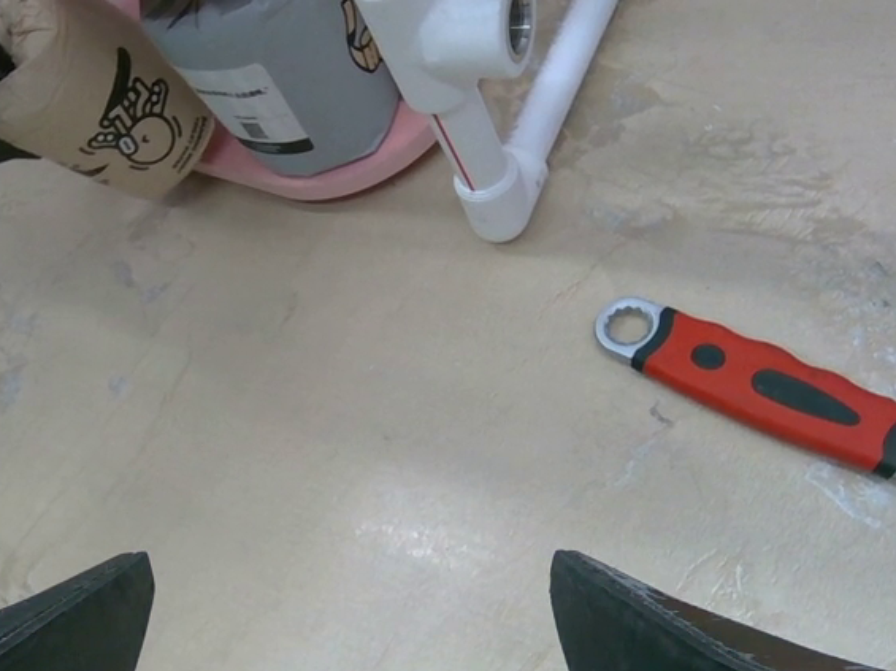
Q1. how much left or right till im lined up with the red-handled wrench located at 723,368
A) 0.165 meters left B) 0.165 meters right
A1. B

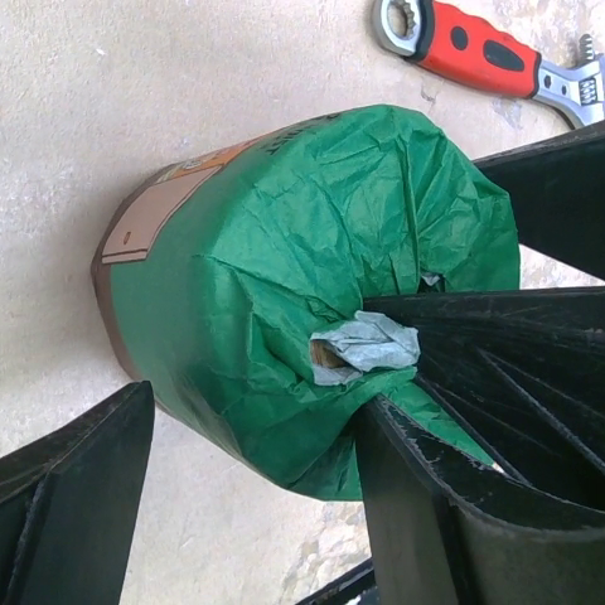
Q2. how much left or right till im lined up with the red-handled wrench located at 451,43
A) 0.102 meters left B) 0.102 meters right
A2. B

